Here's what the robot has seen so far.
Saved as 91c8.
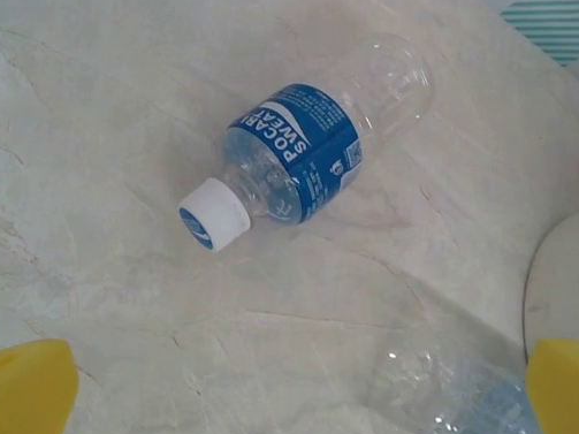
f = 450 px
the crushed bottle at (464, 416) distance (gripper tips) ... 23.7cm
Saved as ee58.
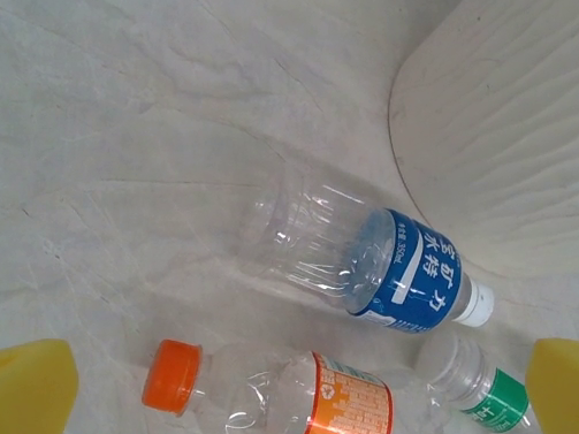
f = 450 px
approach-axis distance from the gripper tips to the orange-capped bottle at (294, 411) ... 7.0cm
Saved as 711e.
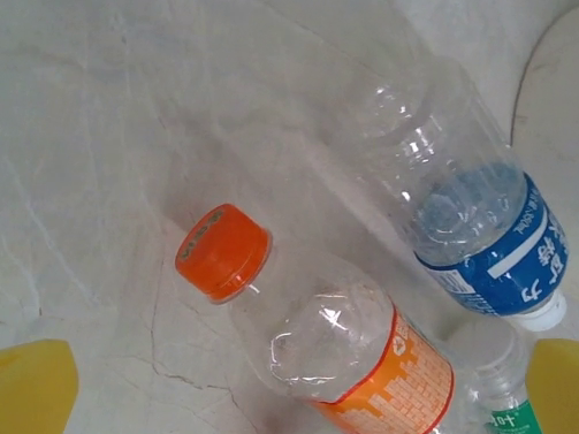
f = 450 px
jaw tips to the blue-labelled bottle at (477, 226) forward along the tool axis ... 10.3cm
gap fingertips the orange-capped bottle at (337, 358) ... 6.7cm
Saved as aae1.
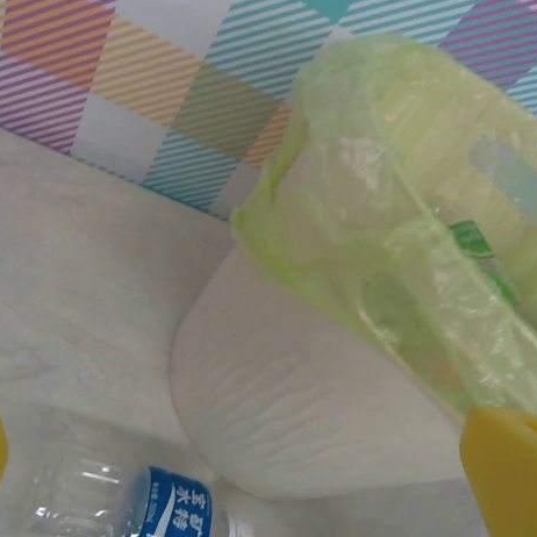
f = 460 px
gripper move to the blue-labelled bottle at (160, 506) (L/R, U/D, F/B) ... left 4.5cm / down 20.4cm / forward 12.9cm
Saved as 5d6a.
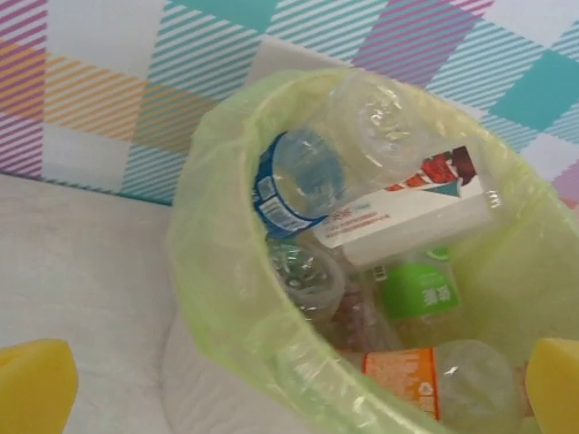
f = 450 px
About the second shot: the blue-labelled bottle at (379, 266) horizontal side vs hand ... right
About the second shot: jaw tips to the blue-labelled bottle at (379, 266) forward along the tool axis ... 13.3cm
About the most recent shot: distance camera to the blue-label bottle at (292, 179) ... 27.7cm
